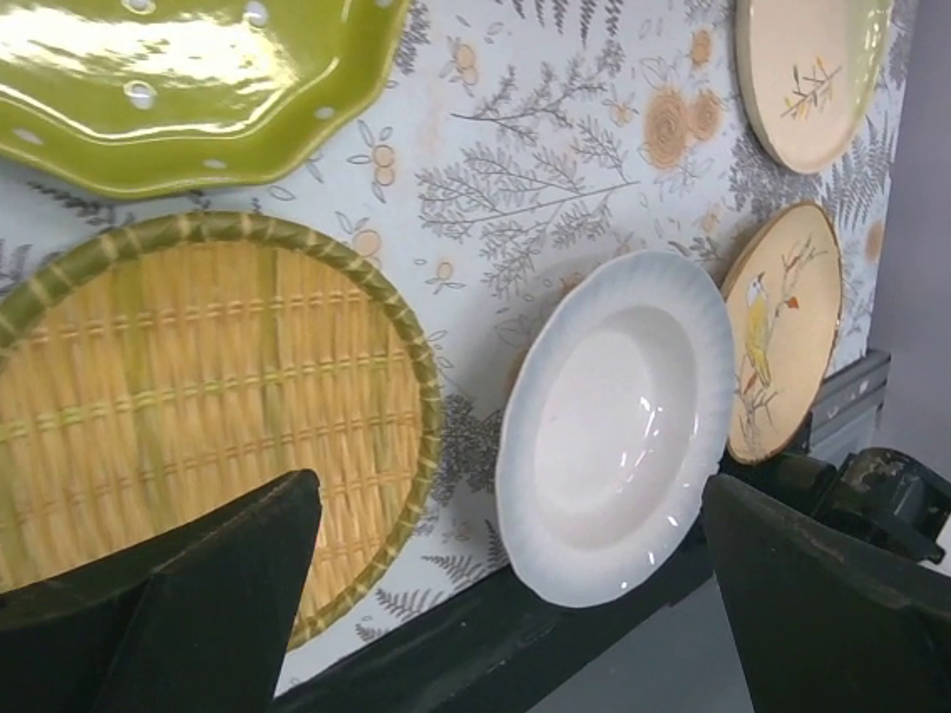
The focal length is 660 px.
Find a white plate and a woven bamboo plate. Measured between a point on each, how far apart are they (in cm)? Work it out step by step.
White plate: pixel (616, 422), depth: about 41.3 cm
Woven bamboo plate: pixel (191, 359), depth: about 23.2 cm
Offset in the image plane: about 18.0 cm
Depth offset = 41.3 - 23.2 = 18.1 cm
Straight-line distance = sqrt(offset in the image plane^2 + depth offset^2) = sqrt(18.0^2 + 18.1^2) = 25.5 cm
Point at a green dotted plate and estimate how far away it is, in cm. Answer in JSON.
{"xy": [136, 99], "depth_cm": 20.3}
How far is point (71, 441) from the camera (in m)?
0.21
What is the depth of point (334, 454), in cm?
28.0
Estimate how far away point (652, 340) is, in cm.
40.1
